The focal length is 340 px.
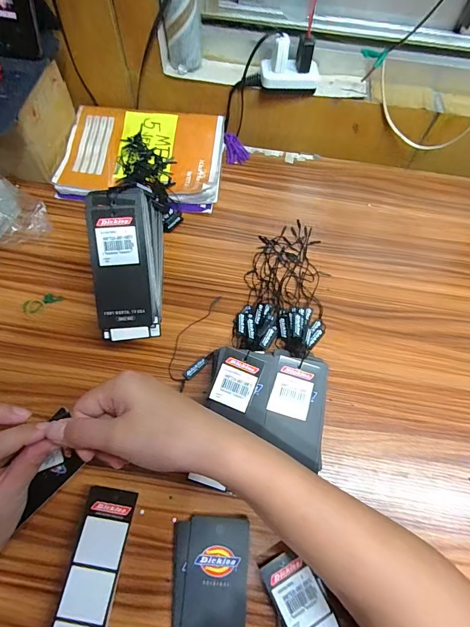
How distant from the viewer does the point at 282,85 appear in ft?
1.40

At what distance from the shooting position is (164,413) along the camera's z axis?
0.694ft

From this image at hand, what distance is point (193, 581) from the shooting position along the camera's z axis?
273 mm

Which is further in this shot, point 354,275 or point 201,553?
point 354,275

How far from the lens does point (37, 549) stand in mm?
285

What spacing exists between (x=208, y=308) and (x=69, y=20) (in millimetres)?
383

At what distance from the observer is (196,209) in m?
0.44

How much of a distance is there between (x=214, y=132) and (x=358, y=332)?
32.9 cm

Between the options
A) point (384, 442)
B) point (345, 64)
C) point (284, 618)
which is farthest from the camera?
point (345, 64)

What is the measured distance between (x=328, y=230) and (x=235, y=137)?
19.5cm

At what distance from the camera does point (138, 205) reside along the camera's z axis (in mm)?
305

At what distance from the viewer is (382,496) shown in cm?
31.2

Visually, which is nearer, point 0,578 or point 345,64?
point 0,578

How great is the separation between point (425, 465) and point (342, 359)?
0.12 meters

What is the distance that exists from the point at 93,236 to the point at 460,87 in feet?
1.72

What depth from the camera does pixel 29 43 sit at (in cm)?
37.1

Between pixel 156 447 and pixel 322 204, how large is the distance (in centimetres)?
37.3

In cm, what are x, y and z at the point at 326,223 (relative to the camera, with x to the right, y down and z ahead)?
(11.7, -11.6, 44.2)

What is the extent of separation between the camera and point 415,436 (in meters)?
0.34

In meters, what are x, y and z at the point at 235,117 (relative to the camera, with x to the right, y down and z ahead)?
(0.001, -0.270, 0.474)

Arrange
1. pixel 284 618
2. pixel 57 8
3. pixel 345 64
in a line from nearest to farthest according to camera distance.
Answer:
1. pixel 284 618
2. pixel 57 8
3. pixel 345 64

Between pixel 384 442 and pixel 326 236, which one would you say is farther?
pixel 326 236

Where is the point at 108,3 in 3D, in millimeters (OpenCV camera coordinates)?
(-143, -348, 387)
